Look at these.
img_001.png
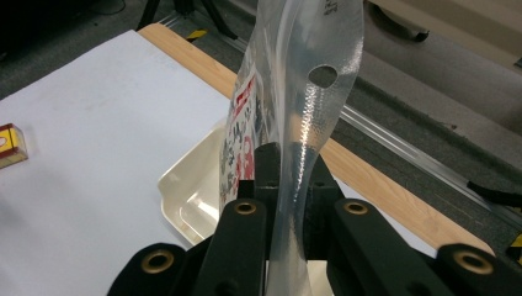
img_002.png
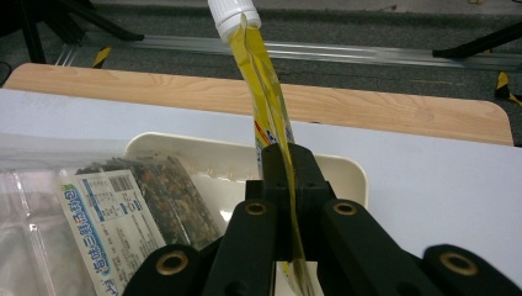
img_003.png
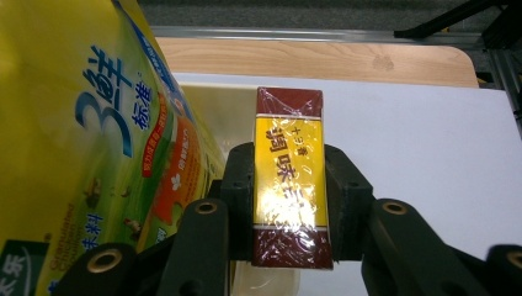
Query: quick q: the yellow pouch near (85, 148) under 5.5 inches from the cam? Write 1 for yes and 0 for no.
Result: 1
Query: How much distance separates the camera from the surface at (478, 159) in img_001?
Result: 47.8 inches.
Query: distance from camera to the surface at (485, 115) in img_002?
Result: 13.9 inches.
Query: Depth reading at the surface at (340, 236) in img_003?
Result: 3.1 inches.
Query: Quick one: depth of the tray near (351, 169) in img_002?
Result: 9.4 inches.
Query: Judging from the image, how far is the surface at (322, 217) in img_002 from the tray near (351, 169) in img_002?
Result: 7.1 inches.
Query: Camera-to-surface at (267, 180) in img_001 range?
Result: 3.4 inches.
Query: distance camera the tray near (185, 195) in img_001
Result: 15.2 inches.
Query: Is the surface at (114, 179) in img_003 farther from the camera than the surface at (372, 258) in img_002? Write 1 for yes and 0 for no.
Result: 1
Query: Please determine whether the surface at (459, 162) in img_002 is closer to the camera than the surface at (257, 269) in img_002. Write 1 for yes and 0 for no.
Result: 0
